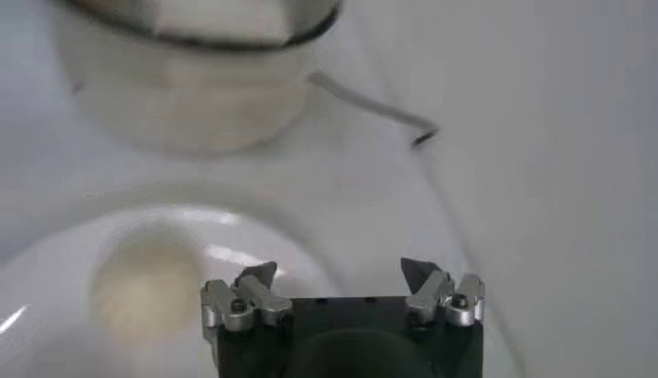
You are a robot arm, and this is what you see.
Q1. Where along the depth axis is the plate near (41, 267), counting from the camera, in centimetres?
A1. Approx. 25.7 centimetres.

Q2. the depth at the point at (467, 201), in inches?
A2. Approx. 17.7 inches.

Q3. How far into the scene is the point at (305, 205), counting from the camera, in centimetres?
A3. Approx. 38.9 centimetres.

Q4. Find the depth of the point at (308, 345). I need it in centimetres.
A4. Approx. 13.6 centimetres.

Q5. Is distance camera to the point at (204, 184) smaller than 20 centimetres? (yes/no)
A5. No.

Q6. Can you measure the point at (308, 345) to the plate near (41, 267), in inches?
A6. Approx. 9.7 inches.

